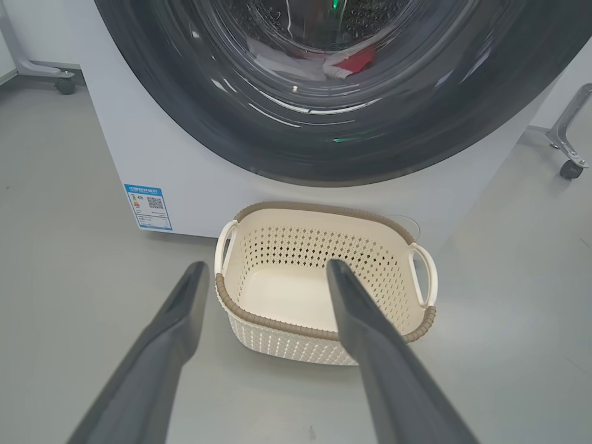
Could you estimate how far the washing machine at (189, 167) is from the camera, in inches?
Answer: 18.4
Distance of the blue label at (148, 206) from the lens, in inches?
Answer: 20.8
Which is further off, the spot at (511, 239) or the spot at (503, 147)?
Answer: spot at (511, 239)
